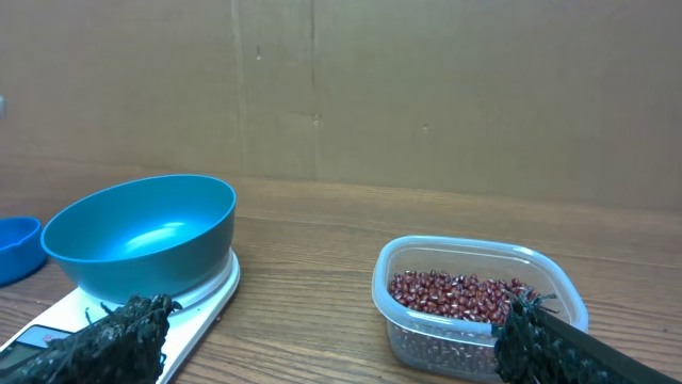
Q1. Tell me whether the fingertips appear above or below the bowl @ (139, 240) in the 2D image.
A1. The fingertips appear below the bowl @ (139, 240) in the 2D image.

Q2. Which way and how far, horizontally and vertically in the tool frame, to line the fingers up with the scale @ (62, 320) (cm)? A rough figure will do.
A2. In the gripper's frame, pointing the fingers straight at the scale @ (62, 320) calls for a shift of 25 centimeters left and 17 centimeters down.

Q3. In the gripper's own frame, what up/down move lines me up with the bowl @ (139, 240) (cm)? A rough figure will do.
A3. For the arm to point straight at the bowl @ (139, 240), its up/down shift in the end effector's frame is 14 centimeters down.

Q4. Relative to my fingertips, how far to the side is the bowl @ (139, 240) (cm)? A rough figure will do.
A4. In the left-right direction, the bowl @ (139, 240) is displaced from the claw by 23 centimeters left.

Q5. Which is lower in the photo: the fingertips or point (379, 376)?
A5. Point (379, 376) is lower in the photo.

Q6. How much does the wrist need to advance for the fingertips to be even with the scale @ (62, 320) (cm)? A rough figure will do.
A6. The forward offset of the scale @ (62, 320) from the gripper's fingertips along the approach axis is 16 centimeters.

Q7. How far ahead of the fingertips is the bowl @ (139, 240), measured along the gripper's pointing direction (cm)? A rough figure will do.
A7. The approach depth from the fingertips to the bowl @ (139, 240) is about 26 centimeters.

